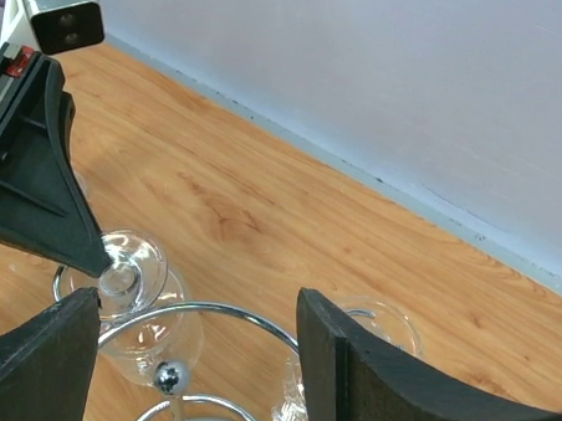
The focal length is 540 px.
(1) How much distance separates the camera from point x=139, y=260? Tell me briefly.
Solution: In this image, the depth of point x=139, y=260 is roughly 11.2 inches.
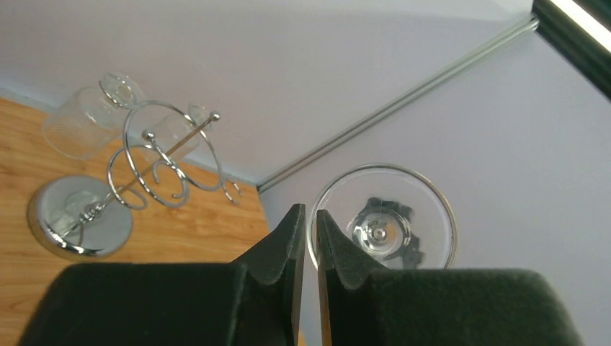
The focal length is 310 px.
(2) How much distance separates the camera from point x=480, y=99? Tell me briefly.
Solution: In this image, the depth of point x=480, y=99 is roughly 33.2 inches.
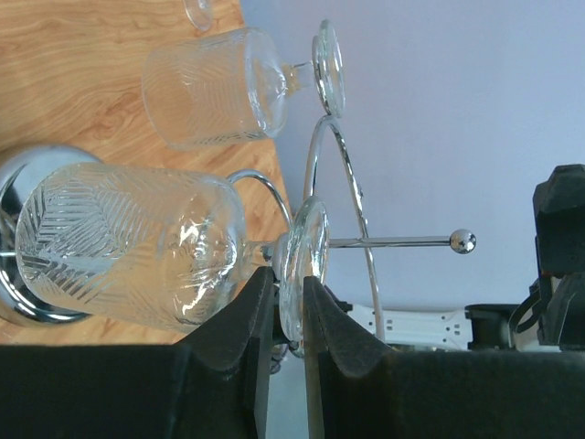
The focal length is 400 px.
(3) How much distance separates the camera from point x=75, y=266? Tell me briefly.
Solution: In this image, the depth of point x=75, y=266 is roughly 8.0 inches.
